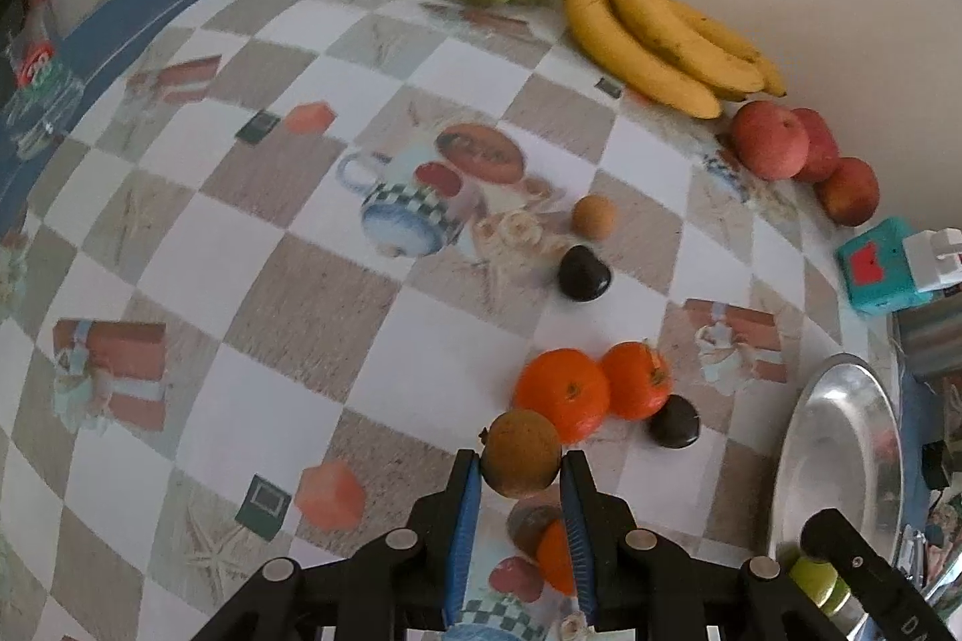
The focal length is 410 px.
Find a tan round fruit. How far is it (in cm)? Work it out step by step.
Location: (521, 457)
Endpoints: (482, 453), (560, 453)
Size in pixels = 560 - 482 = 78 px
Physical size ~ 2.2 cm
Distance = focal length * physical size / size in pixels = 410 * 2.2 / 78 = 11.6 cm
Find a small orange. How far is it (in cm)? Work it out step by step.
Location: (640, 376)
Endpoints: (630, 342), (645, 417)
Size in pixels = sqrt((645 - 630)**2 + (417 - 342)**2) = 76 px
Physical size ~ 3.6 cm
Distance = focal length * physical size / size in pixels = 410 * 3.6 / 76 = 19.4 cm
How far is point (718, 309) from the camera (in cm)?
24.0
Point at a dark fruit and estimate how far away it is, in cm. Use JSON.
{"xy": [674, 427], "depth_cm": 19.2}
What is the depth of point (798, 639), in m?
0.05
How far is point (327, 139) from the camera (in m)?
0.19
